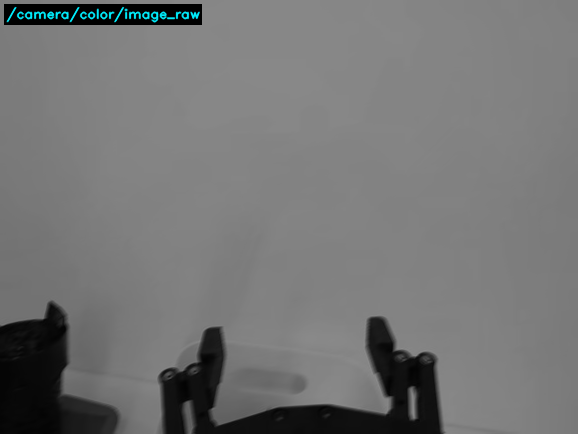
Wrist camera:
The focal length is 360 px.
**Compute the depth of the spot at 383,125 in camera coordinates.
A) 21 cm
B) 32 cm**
B

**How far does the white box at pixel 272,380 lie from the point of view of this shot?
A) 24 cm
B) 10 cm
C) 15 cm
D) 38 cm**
D

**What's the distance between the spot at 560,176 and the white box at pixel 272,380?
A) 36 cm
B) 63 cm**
A

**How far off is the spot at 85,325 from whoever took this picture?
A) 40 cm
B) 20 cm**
A

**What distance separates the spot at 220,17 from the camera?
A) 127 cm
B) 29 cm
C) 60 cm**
B

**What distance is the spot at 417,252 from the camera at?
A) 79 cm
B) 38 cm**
B

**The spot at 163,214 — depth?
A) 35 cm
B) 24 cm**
A

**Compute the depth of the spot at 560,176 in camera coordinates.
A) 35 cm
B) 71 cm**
A

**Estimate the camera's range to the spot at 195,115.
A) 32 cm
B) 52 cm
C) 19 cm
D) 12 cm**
A

